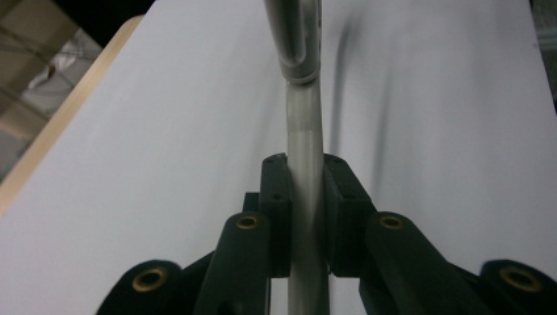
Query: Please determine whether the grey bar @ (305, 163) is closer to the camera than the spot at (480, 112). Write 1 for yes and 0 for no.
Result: 1
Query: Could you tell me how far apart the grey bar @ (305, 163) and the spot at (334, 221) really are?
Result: Approximately 2.4 centimetres.
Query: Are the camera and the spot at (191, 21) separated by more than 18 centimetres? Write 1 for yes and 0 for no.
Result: 1
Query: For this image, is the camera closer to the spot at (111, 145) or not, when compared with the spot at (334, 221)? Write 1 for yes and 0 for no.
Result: 0
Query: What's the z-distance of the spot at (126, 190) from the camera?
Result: Close to 27.8 centimetres.
